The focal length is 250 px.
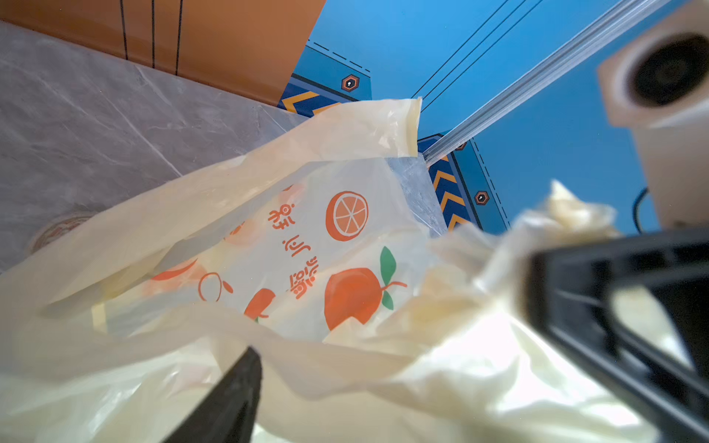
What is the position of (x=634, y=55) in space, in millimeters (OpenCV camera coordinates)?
(112, -58, 96)

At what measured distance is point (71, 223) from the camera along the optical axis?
0.994ft

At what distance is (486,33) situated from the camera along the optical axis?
0.545m

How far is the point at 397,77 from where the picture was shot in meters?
0.607

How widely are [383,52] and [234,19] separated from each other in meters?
0.296

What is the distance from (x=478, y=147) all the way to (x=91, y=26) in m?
0.940

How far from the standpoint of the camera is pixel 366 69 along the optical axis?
56.9 cm

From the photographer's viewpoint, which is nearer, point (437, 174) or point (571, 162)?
point (571, 162)

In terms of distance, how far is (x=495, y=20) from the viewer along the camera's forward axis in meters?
0.524

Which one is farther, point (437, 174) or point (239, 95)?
point (437, 174)

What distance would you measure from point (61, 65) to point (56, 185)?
0.188m

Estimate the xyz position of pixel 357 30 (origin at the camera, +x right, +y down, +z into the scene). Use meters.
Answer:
(0.023, -0.341, 0.484)

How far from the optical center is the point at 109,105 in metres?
0.385

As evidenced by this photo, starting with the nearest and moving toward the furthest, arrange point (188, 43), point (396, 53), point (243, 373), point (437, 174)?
point (243, 373) → point (188, 43) → point (396, 53) → point (437, 174)

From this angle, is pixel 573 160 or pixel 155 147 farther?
pixel 573 160

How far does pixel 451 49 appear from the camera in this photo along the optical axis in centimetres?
56.6

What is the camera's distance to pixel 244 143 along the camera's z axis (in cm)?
49.7

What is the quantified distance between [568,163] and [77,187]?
3.192 ft

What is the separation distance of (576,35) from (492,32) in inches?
9.32

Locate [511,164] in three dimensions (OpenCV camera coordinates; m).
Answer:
(0.490, -0.147, 0.734)

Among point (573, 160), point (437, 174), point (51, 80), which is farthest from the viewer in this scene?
point (437, 174)

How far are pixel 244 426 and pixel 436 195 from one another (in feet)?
2.811

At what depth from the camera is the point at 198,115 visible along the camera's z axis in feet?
1.515
